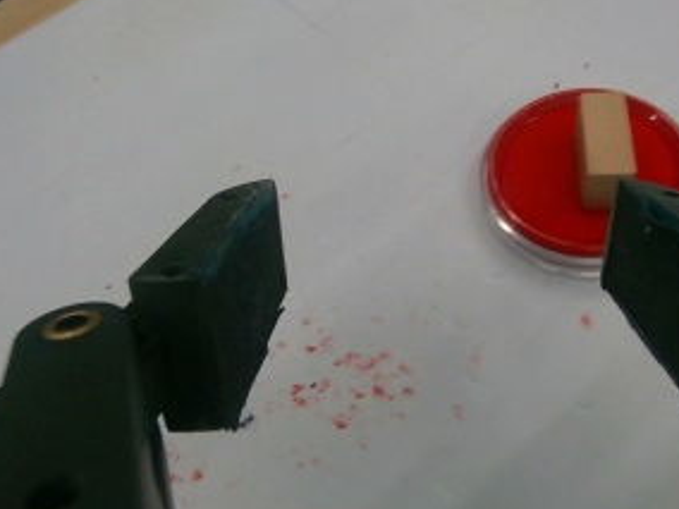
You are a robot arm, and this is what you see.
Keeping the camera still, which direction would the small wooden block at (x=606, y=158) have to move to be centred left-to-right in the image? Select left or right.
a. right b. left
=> b.
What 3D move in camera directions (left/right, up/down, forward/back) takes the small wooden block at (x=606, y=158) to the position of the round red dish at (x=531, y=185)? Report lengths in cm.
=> Left: 1.8 cm, down: 0.5 cm, forward: 2.8 cm.
